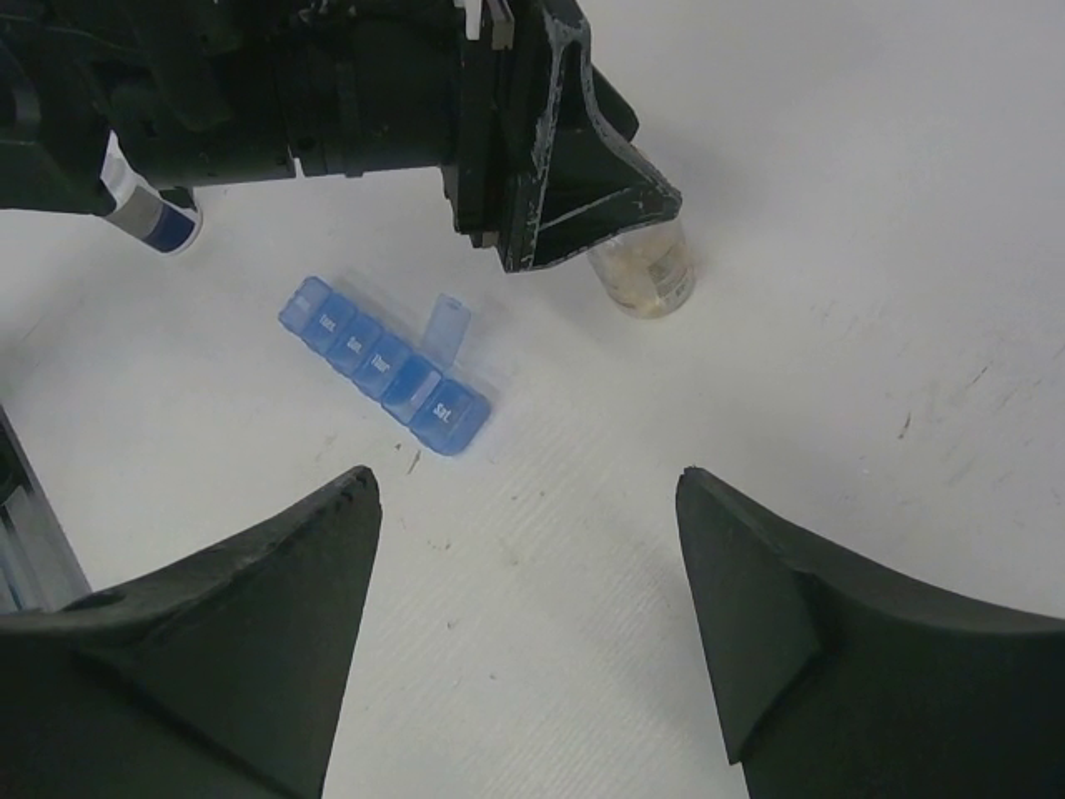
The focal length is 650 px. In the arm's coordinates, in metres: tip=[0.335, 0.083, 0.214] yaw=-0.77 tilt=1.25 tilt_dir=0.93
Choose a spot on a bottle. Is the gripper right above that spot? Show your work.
Bottle: pixel (644, 267)
Spot straight below the gripper: (670, 564)
Offset right in the picture: about 0.006 m (measured parallel to the ground, though from here the point appears left of the landing spot)
Offset up in the picture: about 0.136 m
Picture right, in the arm's axes = (cos(yaw), sin(yaw)) = (cos(-0.77), sin(-0.77)) = (0.718, -0.696)
Picture up, in the arm's axes = (-sin(yaw), cos(yaw)) = (0.696, 0.718)
Move = offset right * picture right + offset up * picture up = 0.006 * (0.718, -0.696) + 0.136 * (0.696, 0.718) = (0.099, 0.093) m
Target = tip + move = (0.335, 0.083) + (0.099, 0.093) = (0.434, 0.176) m
Length of the move = sqrt(0.099^2 + 0.093^2) = 0.136 m
Lined up (within 0.02 m)? 0.136 >= 0.02, so no
